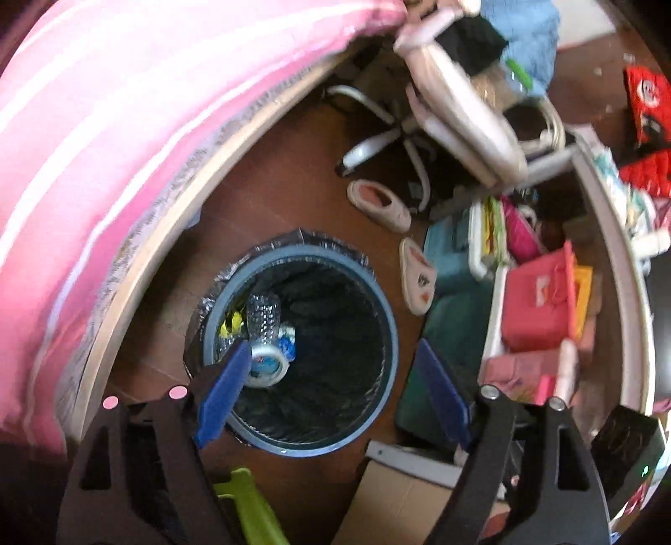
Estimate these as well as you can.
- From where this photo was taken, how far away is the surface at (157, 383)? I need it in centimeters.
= 40.3
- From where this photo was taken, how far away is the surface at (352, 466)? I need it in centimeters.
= 59.3
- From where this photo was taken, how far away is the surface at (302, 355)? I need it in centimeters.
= 51.0
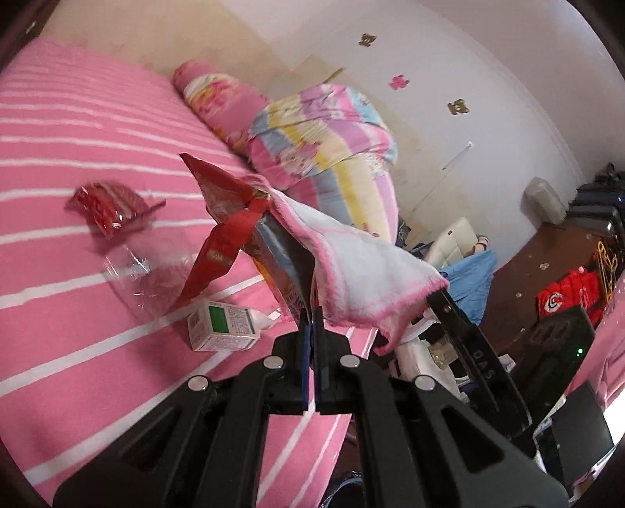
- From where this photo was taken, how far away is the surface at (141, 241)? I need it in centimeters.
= 25.0
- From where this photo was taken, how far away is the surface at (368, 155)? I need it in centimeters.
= 65.8
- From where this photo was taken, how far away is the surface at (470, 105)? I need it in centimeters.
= 135.0
